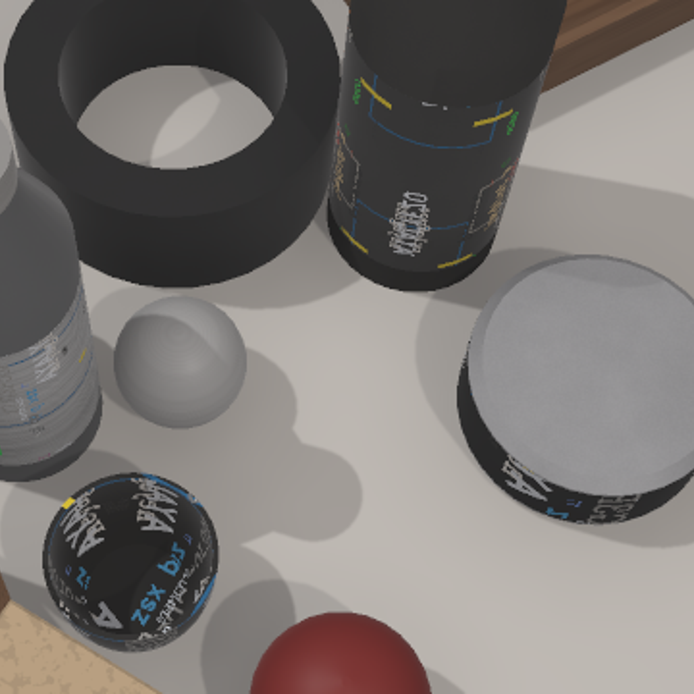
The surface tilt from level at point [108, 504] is 81°.
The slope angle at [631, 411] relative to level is 0°.
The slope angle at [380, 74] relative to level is 90°.
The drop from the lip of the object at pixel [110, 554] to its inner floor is 4 centimeters.
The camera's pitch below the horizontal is 64°.
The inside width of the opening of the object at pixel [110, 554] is 5 centimeters.
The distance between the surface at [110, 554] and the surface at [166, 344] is 7 centimeters.
